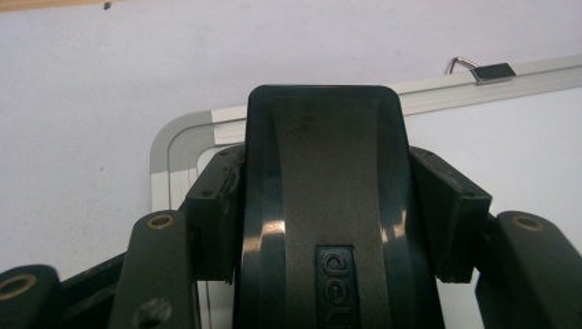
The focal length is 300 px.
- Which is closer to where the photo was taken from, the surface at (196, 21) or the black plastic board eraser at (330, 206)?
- The black plastic board eraser at (330, 206)
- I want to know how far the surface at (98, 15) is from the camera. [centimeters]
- 17.0 centimeters
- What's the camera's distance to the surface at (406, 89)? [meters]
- 0.131 meters
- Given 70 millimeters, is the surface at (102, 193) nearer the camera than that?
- Nope
